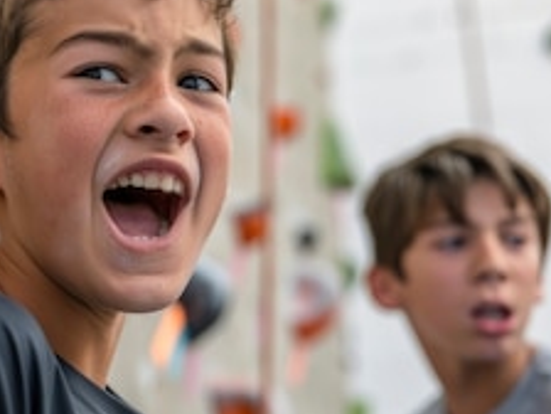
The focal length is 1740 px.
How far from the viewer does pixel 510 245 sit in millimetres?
1619

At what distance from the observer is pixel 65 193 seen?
0.90 m

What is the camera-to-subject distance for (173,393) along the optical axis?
226 cm

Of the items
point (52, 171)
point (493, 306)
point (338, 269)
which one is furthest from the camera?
point (338, 269)

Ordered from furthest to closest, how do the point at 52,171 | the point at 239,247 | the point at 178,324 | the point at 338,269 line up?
1. the point at 338,269
2. the point at 239,247
3. the point at 178,324
4. the point at 52,171

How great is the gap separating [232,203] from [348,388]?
1103 mm

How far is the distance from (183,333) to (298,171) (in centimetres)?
113

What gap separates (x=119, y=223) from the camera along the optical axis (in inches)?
36.8

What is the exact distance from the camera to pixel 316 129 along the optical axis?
3.48 metres

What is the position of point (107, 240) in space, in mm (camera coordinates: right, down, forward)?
(-88, 17, 908)

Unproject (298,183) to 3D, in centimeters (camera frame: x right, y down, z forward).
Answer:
(4, -4, 327)

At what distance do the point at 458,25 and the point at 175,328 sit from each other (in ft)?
5.74

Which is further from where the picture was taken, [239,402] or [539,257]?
[239,402]

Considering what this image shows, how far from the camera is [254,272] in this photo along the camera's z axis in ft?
9.32

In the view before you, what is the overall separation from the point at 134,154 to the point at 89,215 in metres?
0.04

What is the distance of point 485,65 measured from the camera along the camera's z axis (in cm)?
374

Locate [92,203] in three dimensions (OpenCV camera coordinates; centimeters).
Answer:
(-10, 0, 91)

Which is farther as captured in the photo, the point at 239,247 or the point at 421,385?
the point at 421,385

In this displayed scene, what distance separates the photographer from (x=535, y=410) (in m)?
1.54

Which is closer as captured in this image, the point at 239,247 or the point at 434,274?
the point at 434,274

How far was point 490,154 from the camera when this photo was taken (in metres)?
1.64

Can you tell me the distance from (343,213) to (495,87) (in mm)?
421

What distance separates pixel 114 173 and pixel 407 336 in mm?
2864
